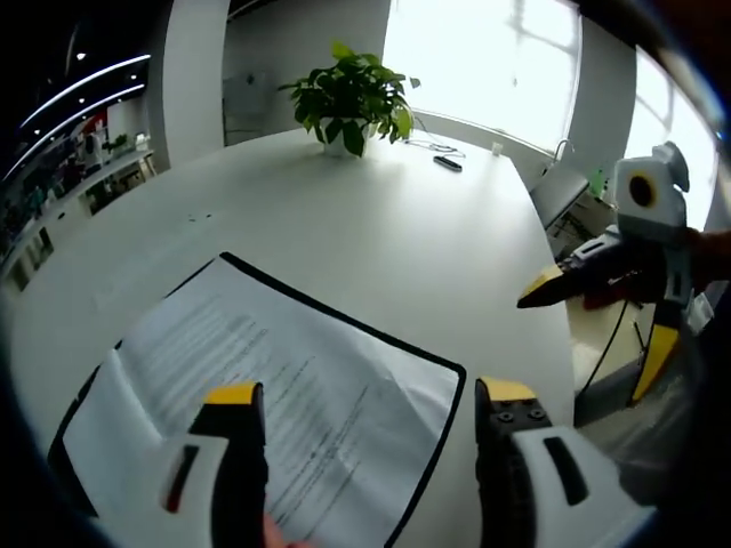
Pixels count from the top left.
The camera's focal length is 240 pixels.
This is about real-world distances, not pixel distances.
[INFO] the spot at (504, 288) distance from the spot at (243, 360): 310 mm.
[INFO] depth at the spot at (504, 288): 285 mm.
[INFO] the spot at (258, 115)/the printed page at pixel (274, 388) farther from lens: The spot at (258, 115).
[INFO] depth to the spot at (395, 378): 170 mm.
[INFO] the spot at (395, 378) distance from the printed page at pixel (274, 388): 93 mm.
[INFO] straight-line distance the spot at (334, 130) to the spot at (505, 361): 631 mm.
